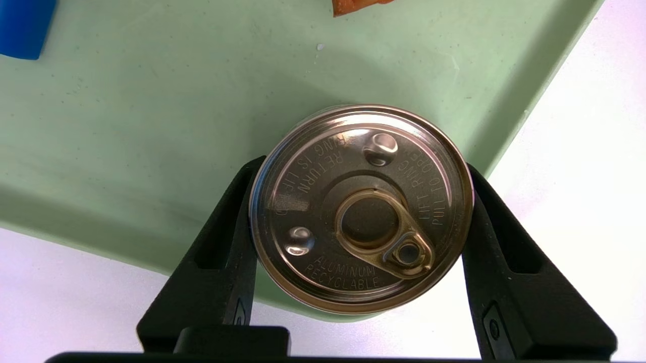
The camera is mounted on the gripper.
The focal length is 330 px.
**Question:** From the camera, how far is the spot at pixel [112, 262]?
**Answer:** 123 mm from the camera.

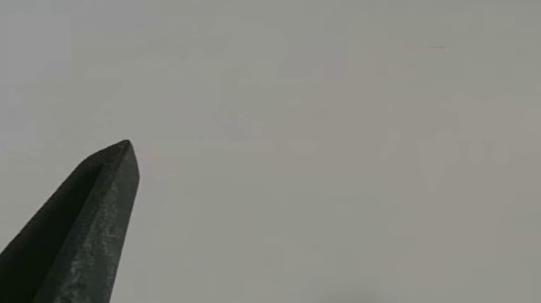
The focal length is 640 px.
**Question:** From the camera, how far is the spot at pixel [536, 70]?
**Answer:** 298 mm from the camera.

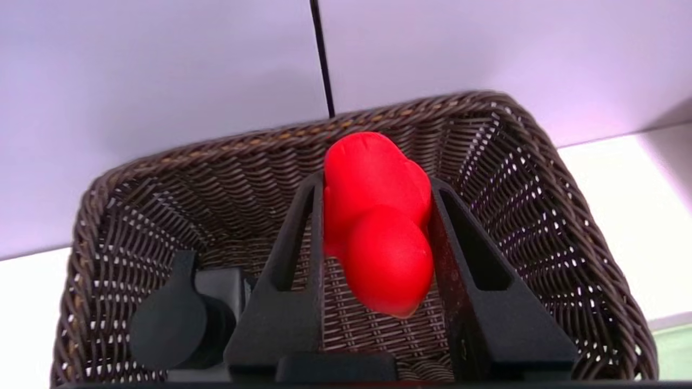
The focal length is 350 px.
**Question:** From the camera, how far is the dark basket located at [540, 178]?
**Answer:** 219 mm from the camera.

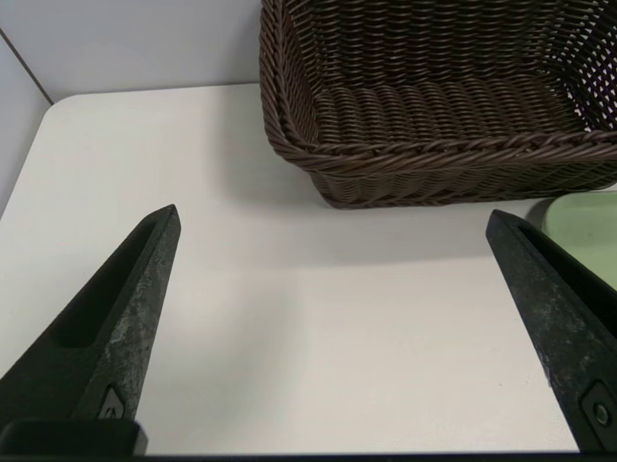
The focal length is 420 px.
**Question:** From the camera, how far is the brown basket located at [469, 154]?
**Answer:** 228 mm from the camera.

